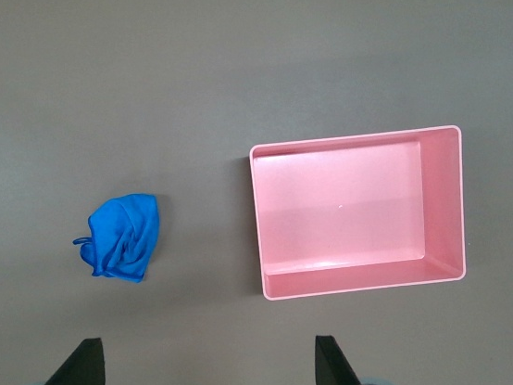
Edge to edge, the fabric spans 111 mm.
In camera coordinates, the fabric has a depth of 606 mm.
